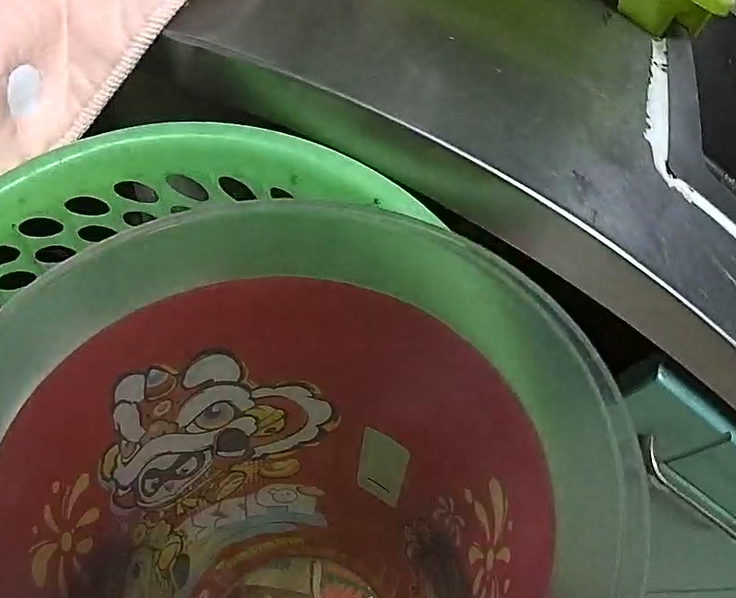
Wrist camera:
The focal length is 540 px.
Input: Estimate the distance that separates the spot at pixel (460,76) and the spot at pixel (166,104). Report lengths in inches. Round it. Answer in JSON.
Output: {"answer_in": 5}
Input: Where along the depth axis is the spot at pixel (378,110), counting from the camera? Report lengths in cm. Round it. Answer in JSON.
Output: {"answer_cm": 20}
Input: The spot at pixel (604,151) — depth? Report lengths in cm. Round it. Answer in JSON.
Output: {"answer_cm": 22}
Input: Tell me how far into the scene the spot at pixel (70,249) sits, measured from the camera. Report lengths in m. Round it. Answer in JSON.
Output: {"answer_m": 0.22}
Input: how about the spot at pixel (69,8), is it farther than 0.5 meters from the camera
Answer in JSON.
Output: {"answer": false}
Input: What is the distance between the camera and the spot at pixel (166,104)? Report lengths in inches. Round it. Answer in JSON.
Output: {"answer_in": 9}
